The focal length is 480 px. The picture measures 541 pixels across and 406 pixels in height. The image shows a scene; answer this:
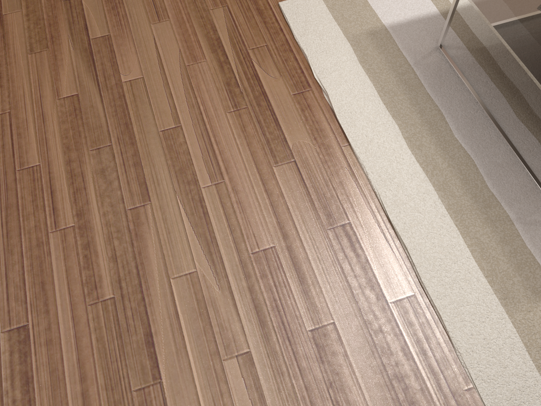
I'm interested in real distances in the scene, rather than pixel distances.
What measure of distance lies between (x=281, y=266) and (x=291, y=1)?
3.99 feet

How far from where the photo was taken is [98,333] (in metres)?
1.41

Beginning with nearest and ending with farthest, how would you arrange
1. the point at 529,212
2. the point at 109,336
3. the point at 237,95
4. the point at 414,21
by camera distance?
the point at 109,336, the point at 529,212, the point at 237,95, the point at 414,21

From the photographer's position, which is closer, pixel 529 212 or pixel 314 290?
pixel 314 290

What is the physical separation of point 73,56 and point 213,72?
592 mm

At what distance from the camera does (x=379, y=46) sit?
194 cm

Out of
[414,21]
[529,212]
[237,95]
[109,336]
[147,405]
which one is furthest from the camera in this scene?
[414,21]

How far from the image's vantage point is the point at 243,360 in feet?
4.48

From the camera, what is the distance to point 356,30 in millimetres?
1989

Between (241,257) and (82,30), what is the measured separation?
49.6 inches

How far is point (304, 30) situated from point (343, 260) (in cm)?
102

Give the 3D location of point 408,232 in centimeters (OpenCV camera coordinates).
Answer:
(44, 10, 153)

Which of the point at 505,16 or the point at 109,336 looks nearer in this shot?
the point at 109,336

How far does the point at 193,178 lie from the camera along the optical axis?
166cm

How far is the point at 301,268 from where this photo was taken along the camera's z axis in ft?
4.91

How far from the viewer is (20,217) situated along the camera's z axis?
161 centimetres

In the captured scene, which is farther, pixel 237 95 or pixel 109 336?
pixel 237 95

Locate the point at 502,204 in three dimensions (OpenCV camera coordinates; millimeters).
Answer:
(754, 5, 1575)

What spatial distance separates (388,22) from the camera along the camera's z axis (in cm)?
200

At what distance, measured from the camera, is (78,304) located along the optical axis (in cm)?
146

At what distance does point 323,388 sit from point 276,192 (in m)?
0.63

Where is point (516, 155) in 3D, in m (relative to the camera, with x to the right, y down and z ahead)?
(0.84, -0.16, 1.66)

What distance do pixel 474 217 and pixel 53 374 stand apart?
1351 mm
